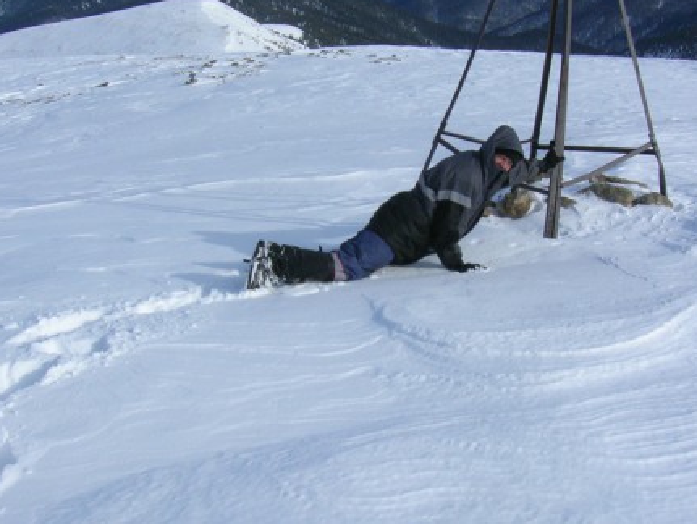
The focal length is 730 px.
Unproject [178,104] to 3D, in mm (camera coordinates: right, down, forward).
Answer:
(-3801, -3544, 16450)

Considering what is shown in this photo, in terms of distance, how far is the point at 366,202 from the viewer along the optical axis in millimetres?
7876

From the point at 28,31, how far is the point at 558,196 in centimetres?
5105

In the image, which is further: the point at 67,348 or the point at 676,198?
the point at 676,198

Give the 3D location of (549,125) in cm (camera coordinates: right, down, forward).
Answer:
(340, -232, 1215)

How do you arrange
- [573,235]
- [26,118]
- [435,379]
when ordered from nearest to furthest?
1. [435,379]
2. [573,235]
3. [26,118]

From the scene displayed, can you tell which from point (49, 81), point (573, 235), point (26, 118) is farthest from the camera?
point (49, 81)

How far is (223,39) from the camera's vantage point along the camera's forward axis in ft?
152

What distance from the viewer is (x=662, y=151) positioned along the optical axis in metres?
9.18

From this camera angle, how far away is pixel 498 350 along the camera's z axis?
14.2 feet

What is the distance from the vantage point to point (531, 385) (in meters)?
3.96

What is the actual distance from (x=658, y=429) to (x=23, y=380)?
345cm

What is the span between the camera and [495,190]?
17.9ft

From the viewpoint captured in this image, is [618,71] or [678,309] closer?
[678,309]

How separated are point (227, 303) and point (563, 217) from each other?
333 cm

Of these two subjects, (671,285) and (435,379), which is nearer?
(435,379)

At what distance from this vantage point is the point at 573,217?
6.74 metres

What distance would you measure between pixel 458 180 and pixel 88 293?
2812mm

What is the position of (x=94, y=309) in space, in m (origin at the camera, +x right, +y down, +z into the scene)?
(-1.73, 0.32, 5.06)

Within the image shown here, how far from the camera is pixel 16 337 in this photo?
4652 mm

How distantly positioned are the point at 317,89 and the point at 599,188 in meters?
10.5

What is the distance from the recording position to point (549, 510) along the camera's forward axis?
2.97m

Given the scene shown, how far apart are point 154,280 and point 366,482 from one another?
9.87 feet
